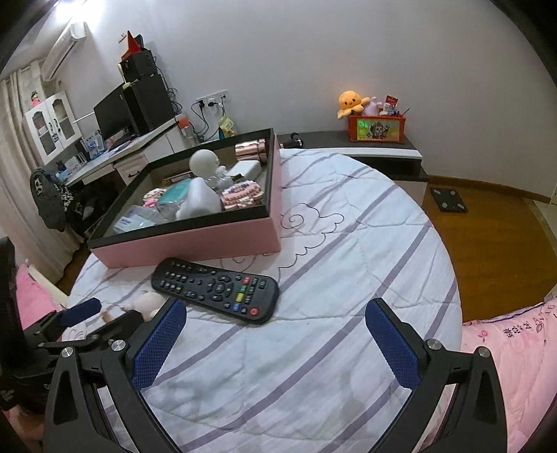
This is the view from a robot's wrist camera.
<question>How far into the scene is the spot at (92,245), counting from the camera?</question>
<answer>22.9 cm</answer>
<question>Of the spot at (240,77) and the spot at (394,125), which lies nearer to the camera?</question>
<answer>The spot at (394,125)</answer>
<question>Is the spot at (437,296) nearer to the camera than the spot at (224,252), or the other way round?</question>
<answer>The spot at (437,296)</answer>
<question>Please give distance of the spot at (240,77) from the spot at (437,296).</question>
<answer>143.1 cm</answer>
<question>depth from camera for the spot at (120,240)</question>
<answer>21.7 cm</answer>
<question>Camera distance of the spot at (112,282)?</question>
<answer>23.8 cm</answer>
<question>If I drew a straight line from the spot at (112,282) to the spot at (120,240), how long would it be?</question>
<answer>7.5 cm</answer>
